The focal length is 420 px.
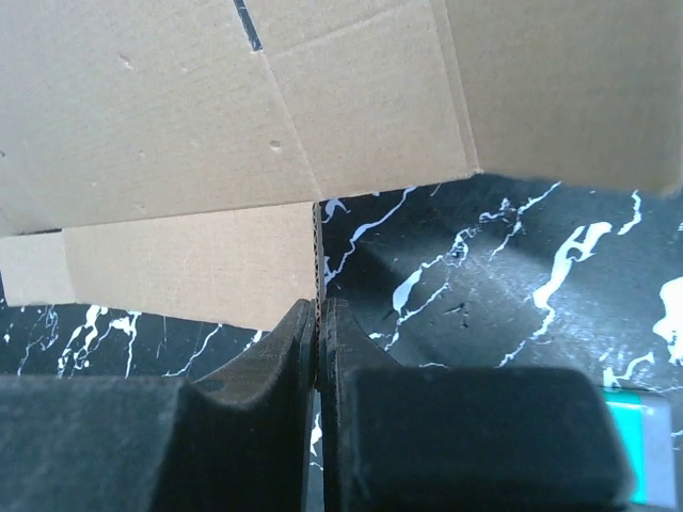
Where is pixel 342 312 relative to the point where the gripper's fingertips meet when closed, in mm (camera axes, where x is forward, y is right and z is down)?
(-26, 8, -2)

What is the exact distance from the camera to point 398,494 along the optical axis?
0.094 feet

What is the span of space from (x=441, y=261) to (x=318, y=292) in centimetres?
8.1

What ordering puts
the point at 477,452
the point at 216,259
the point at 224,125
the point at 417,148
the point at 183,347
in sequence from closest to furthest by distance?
the point at 477,452, the point at 417,148, the point at 224,125, the point at 216,259, the point at 183,347

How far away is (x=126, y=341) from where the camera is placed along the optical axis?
0.995 feet

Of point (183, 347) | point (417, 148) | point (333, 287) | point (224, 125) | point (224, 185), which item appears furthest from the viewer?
point (183, 347)

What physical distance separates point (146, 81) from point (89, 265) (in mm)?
154

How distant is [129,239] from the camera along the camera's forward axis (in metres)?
0.24

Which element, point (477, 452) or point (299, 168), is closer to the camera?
point (477, 452)

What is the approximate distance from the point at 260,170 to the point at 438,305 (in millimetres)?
119

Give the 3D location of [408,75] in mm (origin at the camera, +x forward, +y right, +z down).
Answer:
(122, 19, -54)

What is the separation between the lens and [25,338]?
343 millimetres

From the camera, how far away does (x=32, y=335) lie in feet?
1.11

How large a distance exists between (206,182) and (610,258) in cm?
19.5

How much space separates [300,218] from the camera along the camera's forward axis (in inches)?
7.04

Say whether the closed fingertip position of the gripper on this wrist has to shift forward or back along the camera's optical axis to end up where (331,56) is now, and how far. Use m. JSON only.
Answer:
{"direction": "back", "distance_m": 0.022}

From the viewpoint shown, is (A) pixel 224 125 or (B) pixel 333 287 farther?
(B) pixel 333 287

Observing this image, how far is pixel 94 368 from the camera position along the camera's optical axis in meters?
0.31

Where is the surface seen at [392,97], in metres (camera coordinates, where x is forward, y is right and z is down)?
(0.129, 0.015, -0.050)

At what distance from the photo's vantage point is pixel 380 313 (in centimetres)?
23.9

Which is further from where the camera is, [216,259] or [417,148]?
[216,259]

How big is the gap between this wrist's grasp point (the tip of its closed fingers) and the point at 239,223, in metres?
0.07

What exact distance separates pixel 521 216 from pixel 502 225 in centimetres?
1.1

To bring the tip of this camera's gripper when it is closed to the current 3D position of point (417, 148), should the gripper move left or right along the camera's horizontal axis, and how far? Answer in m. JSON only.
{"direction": "right", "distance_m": 0.033}

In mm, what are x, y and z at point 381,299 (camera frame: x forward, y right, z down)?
(240, 22, 22)

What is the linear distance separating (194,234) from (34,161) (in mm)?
98

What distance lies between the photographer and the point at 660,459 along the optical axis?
166mm
